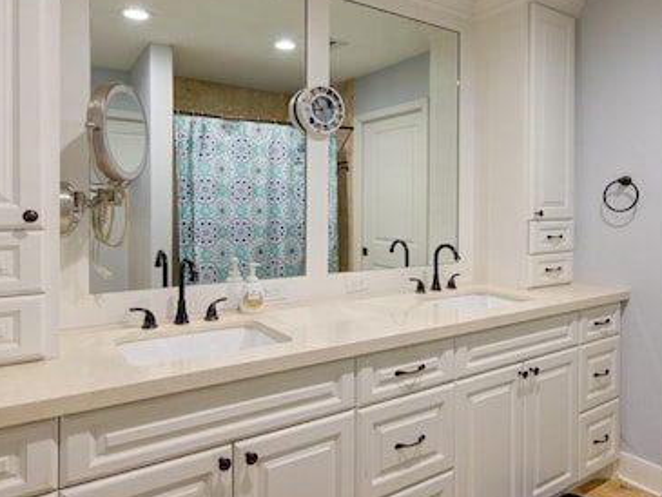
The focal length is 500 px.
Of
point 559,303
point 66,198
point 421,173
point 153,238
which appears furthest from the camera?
point 421,173

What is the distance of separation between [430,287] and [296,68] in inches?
50.0

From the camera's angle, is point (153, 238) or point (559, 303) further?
point (559, 303)

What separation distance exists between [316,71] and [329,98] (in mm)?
132

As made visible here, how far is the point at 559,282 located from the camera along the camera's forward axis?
2.69 m

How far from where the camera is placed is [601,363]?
249 centimetres

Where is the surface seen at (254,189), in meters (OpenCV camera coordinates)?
(-0.32, -0.26, 2.09)

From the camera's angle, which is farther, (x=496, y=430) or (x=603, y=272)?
(x=603, y=272)

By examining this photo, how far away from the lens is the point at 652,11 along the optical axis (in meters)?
2.37

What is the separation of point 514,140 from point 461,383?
1.32 metres

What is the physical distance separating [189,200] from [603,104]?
2137 mm

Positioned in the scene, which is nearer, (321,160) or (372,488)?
(372,488)

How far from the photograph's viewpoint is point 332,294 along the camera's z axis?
228 centimetres

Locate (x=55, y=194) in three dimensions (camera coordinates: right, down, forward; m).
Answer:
(-0.74, -0.15, 1.30)

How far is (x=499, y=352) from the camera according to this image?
79.2 inches

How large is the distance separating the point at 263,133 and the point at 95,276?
34.5 inches

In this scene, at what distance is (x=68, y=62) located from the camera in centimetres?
159

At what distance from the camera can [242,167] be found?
2.05 meters

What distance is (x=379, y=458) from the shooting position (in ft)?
5.50

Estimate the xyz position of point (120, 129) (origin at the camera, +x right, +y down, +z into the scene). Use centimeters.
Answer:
(-72, -41, 166)

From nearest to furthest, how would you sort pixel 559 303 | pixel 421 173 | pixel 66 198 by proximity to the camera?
pixel 66 198, pixel 559 303, pixel 421 173

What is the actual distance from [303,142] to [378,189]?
46 centimetres

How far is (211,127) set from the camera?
6.45 feet
